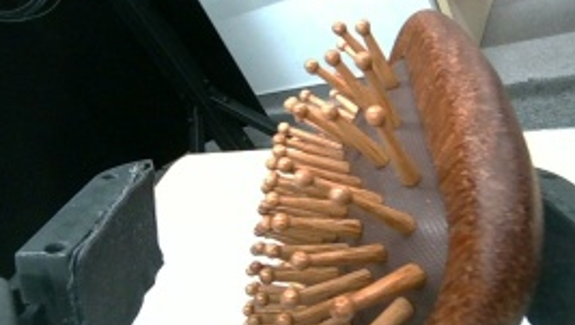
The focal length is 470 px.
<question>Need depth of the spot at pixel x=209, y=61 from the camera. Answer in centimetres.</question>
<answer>145.0</answer>
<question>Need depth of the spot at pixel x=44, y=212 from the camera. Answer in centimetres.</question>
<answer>127.7</answer>
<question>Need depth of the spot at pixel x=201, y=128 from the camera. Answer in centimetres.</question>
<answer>152.7</answer>
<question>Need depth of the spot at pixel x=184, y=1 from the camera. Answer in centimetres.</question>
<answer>132.1</answer>
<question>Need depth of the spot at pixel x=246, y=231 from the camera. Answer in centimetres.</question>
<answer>40.8</answer>
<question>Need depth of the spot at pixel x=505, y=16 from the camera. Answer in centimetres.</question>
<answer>156.3</answer>
